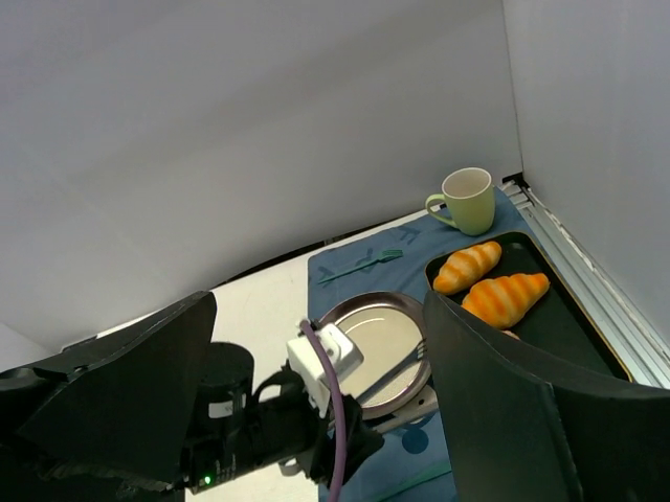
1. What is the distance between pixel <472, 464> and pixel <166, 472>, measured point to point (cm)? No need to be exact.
The distance is about 8 centimeters.
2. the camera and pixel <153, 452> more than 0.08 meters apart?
Yes.
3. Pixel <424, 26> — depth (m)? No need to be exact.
Somewhere near 0.62 meters.
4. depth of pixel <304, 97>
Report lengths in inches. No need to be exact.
Its depth is about 27 inches.
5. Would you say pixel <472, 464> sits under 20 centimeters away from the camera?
Yes.
